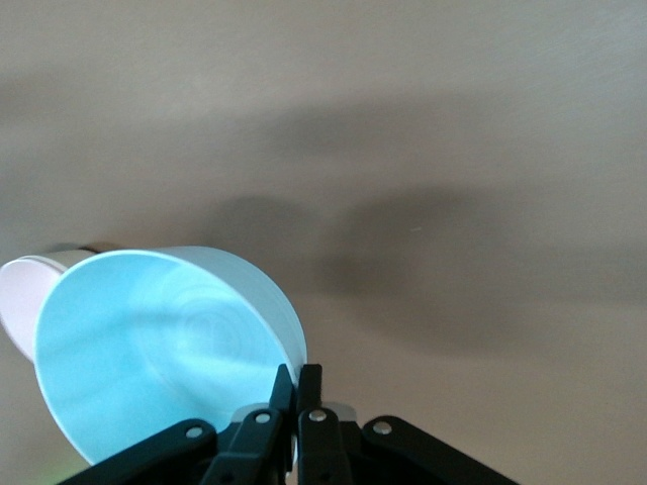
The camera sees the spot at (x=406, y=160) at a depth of 0.24 meters.
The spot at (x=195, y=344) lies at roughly 0.19 meters from the camera.
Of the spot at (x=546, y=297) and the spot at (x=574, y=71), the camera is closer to the spot at (x=574, y=71).
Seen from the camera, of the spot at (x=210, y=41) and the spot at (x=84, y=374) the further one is the spot at (x=210, y=41).
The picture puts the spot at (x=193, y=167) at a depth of 0.29 meters.
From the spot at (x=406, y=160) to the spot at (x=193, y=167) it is 0.16 meters.
